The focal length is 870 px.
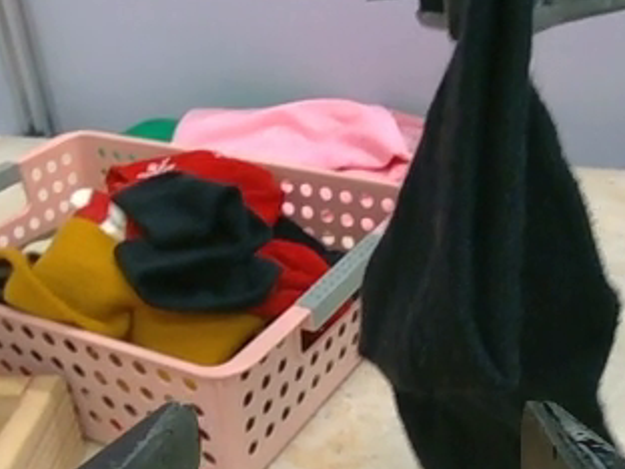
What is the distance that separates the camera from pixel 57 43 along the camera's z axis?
37.25 inches

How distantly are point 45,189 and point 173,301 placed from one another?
26.2cm

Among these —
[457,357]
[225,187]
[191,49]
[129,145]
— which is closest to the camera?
[457,357]

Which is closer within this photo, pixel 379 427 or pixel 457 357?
pixel 457 357

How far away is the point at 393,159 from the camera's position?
0.678m

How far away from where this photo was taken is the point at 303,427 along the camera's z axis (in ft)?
1.520

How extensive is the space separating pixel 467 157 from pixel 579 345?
0.163 feet

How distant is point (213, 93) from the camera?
0.907 meters

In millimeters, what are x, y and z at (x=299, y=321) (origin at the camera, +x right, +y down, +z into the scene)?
(-6, 42, 408)

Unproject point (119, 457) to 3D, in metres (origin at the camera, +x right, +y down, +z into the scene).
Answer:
(-0.026, 0.030, 0.115)

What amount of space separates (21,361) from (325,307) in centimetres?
16.6

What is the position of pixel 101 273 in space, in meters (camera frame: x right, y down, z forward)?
(-0.103, 0.020, 0.431)

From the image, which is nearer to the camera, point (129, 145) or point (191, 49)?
point (129, 145)

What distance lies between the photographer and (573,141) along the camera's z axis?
31.24 inches

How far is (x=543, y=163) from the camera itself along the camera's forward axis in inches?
5.73

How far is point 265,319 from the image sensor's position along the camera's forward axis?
17.67 inches

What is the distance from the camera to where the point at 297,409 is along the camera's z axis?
0.451 metres

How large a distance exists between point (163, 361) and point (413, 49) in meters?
0.509

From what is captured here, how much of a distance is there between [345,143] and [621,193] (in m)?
0.225

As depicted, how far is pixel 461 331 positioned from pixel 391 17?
27.84 inches

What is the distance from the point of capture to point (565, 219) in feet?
0.494

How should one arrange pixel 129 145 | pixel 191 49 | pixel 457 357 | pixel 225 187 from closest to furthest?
pixel 457 357 → pixel 225 187 → pixel 129 145 → pixel 191 49
